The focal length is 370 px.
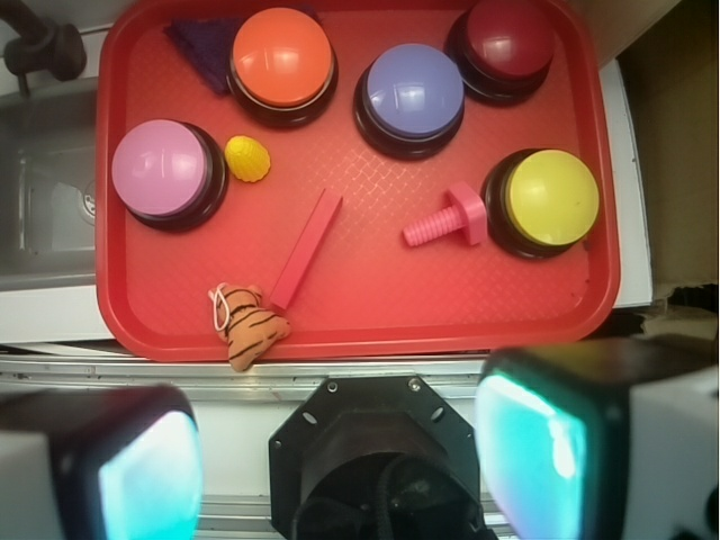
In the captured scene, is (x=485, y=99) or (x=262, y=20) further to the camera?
(x=485, y=99)

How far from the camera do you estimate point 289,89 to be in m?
0.264

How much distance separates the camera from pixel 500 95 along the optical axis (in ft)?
0.971

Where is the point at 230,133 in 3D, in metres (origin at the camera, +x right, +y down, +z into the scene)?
(-0.089, -0.113, 0.292)

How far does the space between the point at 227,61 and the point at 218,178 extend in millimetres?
98

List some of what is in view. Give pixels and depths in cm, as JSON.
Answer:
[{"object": "red button", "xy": [509, 38], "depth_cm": 27.2}, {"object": "red tray", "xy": [371, 329], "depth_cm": 29.0}]

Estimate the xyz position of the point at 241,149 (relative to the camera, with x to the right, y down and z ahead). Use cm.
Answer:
(-7.1, -8.9, 25.8)

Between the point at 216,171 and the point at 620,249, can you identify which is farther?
the point at 620,249

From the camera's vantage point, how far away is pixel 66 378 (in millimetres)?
278

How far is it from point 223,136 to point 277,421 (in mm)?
227

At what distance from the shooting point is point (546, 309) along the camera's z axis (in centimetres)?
29.9

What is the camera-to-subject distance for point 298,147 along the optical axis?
0.962 feet

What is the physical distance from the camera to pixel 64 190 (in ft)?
0.936

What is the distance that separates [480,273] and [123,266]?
0.923ft

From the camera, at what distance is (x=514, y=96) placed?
0.296m

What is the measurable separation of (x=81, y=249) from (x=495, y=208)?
325 millimetres

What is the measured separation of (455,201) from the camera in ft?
0.909
